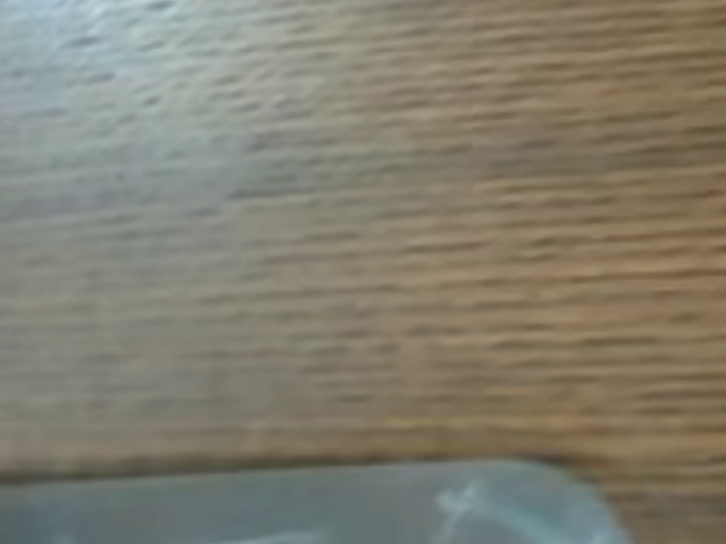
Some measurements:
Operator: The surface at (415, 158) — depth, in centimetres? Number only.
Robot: 17.9
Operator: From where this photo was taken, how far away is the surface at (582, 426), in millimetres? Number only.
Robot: 183
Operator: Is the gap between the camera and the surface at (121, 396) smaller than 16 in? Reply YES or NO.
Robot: YES
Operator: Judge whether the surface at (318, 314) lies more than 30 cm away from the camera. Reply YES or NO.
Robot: NO
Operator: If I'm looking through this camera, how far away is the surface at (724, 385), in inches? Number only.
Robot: 6.8
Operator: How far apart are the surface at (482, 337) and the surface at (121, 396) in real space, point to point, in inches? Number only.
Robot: 2.5
